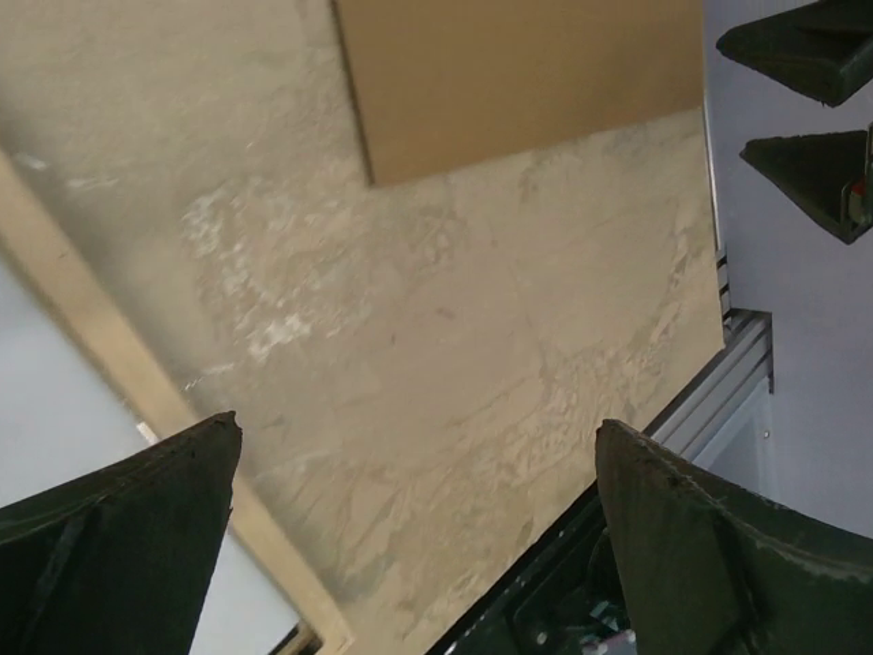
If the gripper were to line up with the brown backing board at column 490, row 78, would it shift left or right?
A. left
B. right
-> B
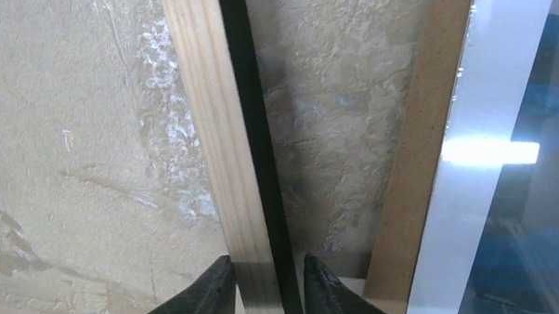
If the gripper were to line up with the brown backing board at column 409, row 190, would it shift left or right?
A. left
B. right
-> B
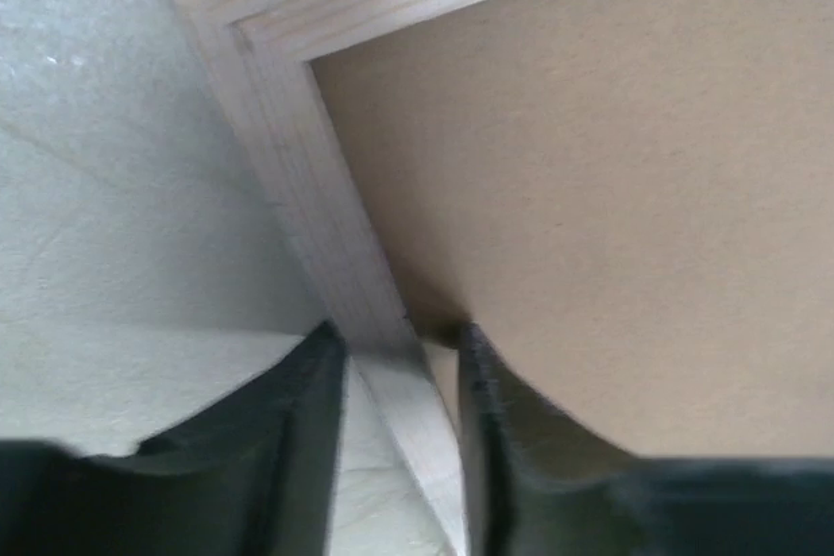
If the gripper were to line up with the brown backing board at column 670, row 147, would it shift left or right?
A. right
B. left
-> A
